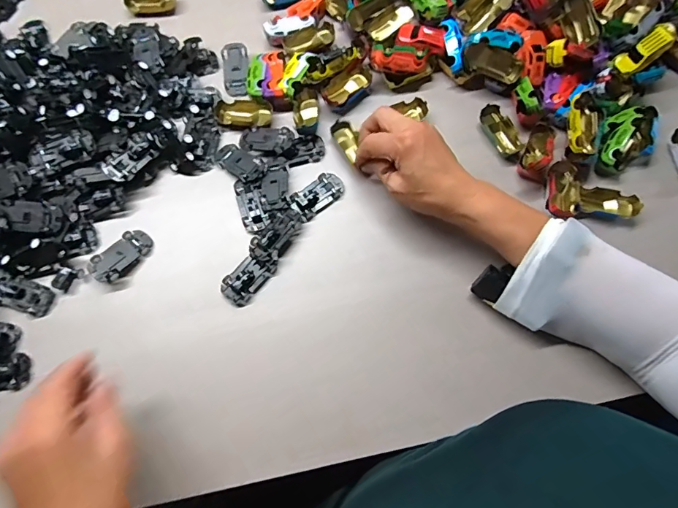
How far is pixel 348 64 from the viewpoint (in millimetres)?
496

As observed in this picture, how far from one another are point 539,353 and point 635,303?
91mm

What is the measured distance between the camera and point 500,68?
0.489 m

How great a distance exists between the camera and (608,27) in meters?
0.459

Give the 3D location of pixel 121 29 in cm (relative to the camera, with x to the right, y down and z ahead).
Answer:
(-27.0, -27.9, 51.8)

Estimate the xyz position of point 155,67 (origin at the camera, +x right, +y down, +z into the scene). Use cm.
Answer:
(-21.4, -21.7, 48.6)

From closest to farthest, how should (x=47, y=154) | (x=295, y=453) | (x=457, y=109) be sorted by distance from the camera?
(x=295, y=453)
(x=47, y=154)
(x=457, y=109)

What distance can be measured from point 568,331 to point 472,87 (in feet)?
1.020

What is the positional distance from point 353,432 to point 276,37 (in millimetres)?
456

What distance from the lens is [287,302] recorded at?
422 millimetres

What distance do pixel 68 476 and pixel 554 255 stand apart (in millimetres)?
396

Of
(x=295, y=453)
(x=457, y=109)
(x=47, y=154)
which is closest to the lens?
(x=295, y=453)

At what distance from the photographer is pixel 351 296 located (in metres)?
0.416

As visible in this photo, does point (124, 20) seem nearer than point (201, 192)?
No

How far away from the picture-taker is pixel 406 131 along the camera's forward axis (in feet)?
1.254

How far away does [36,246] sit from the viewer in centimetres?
39.9

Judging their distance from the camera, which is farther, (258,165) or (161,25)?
(161,25)

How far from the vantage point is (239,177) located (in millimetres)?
456

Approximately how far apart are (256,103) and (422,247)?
25.4cm

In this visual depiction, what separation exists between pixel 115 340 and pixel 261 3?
448 mm

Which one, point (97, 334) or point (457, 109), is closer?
point (97, 334)

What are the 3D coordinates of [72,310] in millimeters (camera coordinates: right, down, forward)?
(-267, 57, 418)

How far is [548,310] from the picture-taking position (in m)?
0.381
